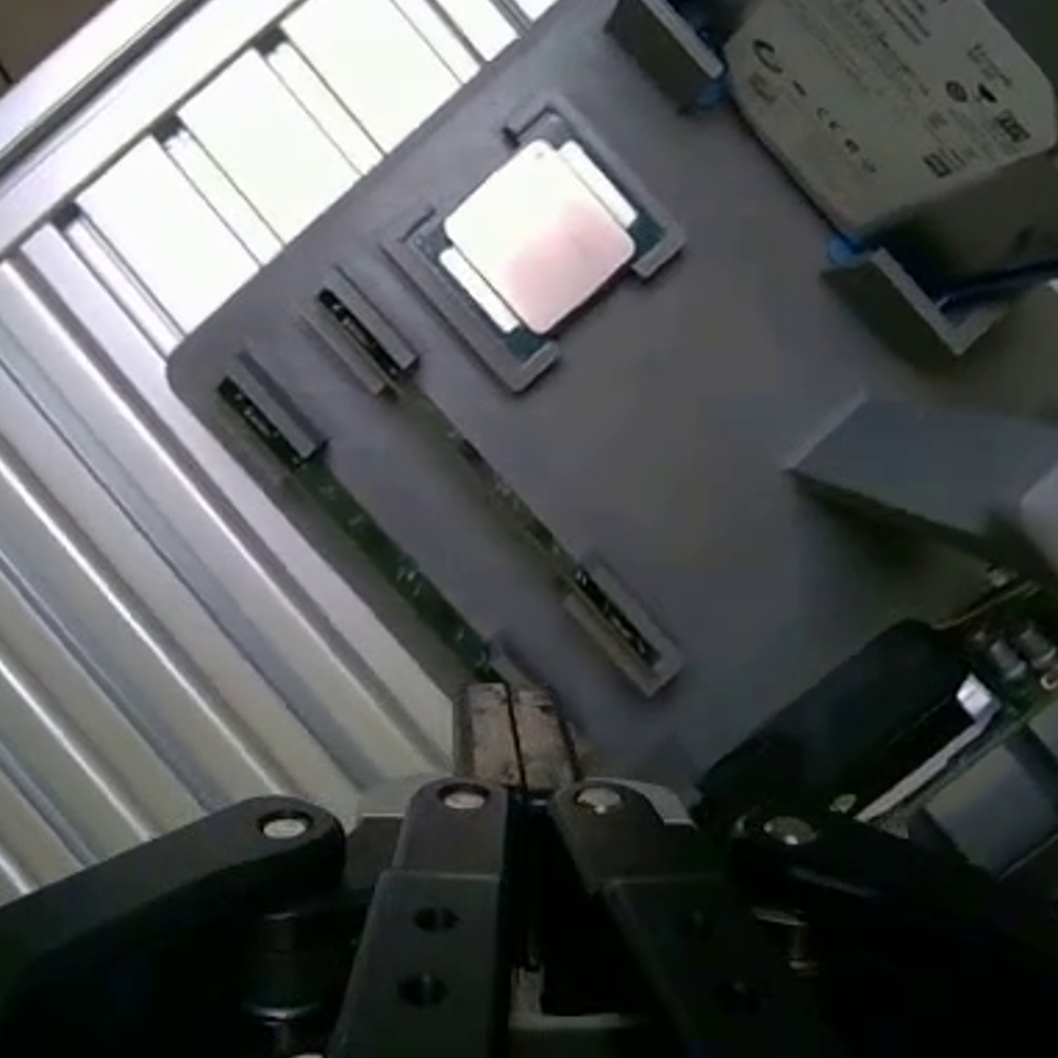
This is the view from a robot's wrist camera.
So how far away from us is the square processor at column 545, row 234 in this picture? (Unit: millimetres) Around 298 mm.
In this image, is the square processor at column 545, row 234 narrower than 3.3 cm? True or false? False.
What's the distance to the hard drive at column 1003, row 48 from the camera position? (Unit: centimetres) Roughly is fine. Around 19 cm.
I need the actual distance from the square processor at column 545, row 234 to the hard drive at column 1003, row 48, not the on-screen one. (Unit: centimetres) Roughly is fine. Around 13 cm.
